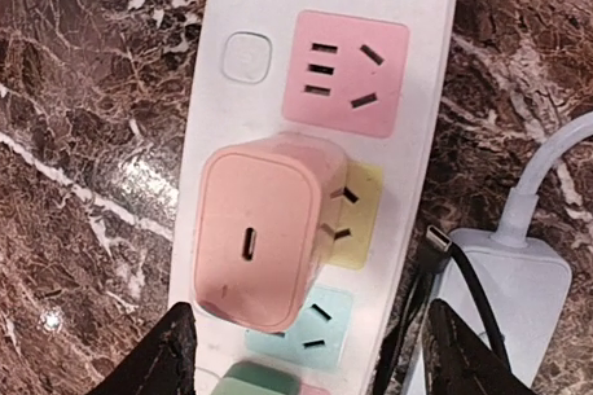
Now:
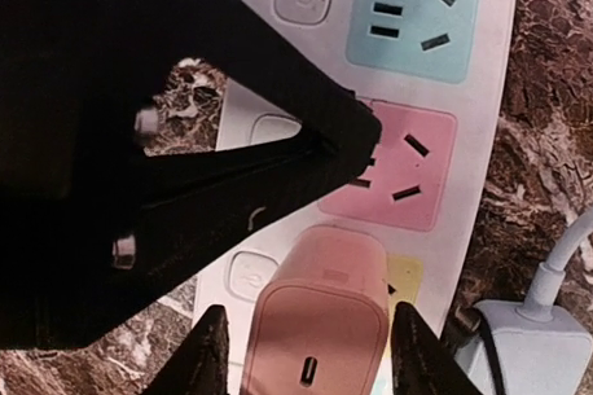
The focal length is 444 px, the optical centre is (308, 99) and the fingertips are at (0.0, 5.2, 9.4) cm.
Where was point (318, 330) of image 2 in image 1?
[256, 197]
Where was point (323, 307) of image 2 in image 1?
[259, 173]
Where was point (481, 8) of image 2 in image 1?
out of view
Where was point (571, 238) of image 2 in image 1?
[542, 159]
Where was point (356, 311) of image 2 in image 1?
[289, 176]
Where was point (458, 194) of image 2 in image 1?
[414, 102]
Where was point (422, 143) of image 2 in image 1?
[377, 52]
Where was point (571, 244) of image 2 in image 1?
[542, 165]
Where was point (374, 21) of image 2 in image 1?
out of view
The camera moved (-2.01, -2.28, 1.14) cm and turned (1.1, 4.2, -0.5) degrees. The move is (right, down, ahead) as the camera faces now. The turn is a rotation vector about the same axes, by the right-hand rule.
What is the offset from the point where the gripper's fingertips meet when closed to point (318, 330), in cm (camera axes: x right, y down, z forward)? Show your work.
Match in image 1: (256, 197)
Lens distortion: too large to triangulate
Estimated depth ≈ 7.9 cm
Right of the camera ≈ 0.2 cm
Down from the camera ≈ 4.6 cm
From the fingertips = (right, down, depth) - fingertips = (0.2, 4.6, 7.9) - (0.0, 5.2, 9.4) = (0.2, -0.6, -1.5) cm
Is that point where the fingertips would close? maybe
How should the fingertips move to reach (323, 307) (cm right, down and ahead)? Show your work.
Match in image 1: (259, 173)
Lens distortion: too large to triangulate
Estimated depth ≈ 8.0 cm
Right of the camera ≈ 0.3 cm
Down from the camera ≈ 4.0 cm
From the fingertips = (right, down, depth) - fingertips = (0.3, 4.0, 8.0) - (0.0, 5.2, 9.4) = (0.3, -1.2, -1.4) cm
Is that point where the fingertips would close? maybe
